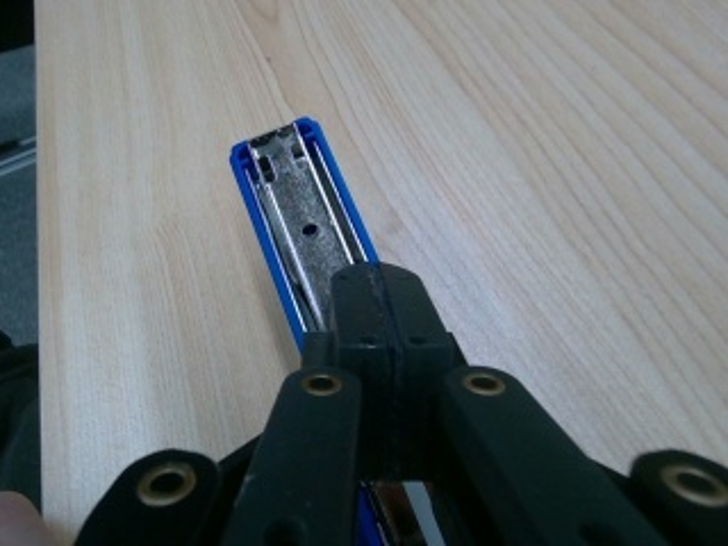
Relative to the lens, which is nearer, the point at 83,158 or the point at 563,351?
the point at 563,351

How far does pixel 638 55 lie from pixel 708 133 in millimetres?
43

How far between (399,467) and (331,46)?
19.7 centimetres

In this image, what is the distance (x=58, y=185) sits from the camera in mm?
207

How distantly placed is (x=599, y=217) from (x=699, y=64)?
3.14 inches

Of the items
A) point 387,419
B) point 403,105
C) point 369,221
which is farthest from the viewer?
point 403,105

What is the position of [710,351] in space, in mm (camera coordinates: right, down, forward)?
(95, 22, 143)

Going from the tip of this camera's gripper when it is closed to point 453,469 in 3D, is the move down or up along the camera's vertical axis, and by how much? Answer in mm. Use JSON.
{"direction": "down", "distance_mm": 20}

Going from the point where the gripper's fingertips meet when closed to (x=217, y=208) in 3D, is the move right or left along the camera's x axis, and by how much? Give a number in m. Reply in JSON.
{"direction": "left", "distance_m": 0.058}

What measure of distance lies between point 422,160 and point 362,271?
0.087 meters

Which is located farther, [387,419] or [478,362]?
[478,362]

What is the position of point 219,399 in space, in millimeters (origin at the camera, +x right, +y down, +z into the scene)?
(-46, 40, 153)

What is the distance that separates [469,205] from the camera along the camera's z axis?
0.574ft

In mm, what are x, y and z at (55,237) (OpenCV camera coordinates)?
(-126, -14, 193)

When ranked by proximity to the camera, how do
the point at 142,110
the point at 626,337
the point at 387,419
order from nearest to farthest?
the point at 387,419, the point at 626,337, the point at 142,110

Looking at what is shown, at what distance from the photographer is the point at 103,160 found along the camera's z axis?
0.691ft

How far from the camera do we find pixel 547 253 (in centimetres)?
16.3

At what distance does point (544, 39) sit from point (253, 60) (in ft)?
0.419

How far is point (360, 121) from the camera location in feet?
0.658

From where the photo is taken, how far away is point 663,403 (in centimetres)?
13.8

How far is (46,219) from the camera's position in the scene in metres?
0.198

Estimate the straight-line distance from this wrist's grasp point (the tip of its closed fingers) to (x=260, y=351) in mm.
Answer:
61

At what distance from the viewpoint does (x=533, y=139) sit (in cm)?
18.5

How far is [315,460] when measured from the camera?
5.7 centimetres

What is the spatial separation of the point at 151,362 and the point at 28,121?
53.27 inches

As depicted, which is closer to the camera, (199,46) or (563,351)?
(563,351)

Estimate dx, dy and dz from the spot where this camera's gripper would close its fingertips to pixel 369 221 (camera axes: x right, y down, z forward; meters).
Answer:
(0.001, -0.025, 0.064)
